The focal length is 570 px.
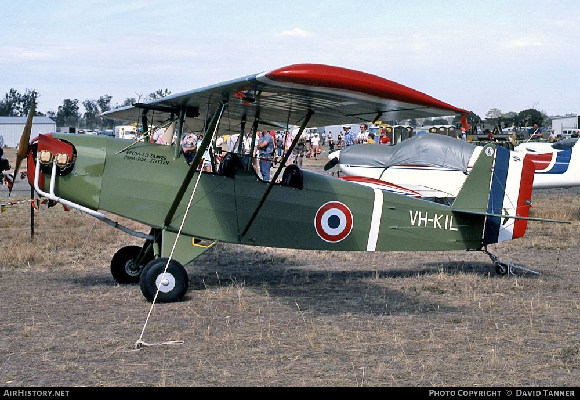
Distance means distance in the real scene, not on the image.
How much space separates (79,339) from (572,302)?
5209mm

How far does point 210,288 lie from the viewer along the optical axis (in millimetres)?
7129

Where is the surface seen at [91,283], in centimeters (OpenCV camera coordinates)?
(-258, 108, 745)

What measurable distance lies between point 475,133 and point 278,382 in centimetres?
3724

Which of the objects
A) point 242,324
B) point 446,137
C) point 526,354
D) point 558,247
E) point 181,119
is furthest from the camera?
point 446,137

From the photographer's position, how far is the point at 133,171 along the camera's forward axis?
6.56 meters

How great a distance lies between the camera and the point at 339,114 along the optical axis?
6.48 meters

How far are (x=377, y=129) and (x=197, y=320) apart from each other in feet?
141

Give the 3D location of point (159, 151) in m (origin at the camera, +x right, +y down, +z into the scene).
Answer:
(-1.52, -0.57, 6.65)

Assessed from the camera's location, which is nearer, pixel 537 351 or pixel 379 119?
pixel 537 351

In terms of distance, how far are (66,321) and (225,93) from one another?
2762mm

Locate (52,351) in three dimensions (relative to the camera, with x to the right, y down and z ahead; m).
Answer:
(-1.97, 1.25, 4.74)

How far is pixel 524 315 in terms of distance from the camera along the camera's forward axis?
5.93 meters

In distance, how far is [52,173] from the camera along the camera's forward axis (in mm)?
6234

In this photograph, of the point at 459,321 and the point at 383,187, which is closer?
the point at 459,321

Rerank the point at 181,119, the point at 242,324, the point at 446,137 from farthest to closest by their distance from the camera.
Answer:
the point at 446,137 > the point at 181,119 > the point at 242,324

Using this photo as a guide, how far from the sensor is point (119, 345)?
492cm

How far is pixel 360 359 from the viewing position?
15.2ft

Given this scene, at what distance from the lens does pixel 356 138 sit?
74.8 feet

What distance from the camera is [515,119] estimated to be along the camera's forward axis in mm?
67438

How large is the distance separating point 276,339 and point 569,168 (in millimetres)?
11107

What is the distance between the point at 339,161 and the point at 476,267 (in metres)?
6.95

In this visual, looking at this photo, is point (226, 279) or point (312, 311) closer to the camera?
point (312, 311)
